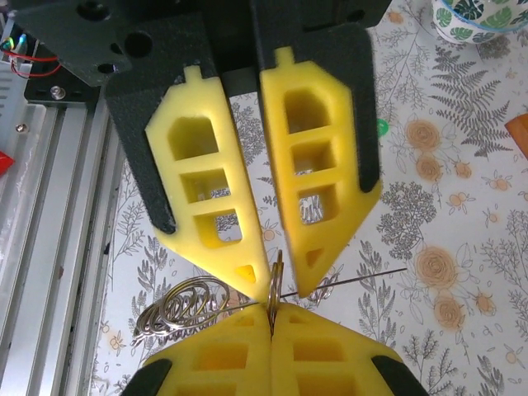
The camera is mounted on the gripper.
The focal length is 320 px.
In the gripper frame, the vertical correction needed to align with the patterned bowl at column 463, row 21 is 100 millimeters up.
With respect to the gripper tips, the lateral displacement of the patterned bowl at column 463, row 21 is 220 millimeters right.
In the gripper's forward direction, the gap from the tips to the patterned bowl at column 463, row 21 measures 332 millimeters.
